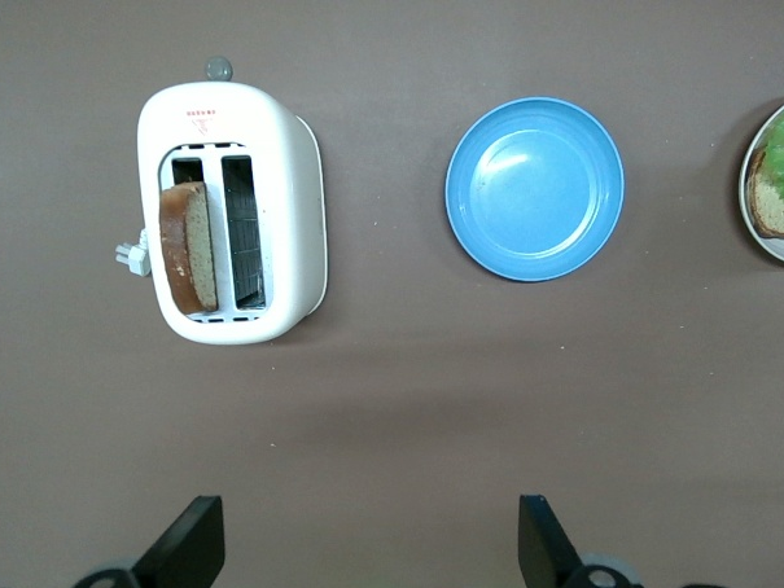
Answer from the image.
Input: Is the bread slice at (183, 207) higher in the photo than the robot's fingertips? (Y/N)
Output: Y
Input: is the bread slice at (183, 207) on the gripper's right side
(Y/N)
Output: N
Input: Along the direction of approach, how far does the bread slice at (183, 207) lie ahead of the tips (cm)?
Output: 22.1 centimeters
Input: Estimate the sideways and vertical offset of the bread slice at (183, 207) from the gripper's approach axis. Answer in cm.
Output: 15.6 centimeters left, 12.5 centimeters up
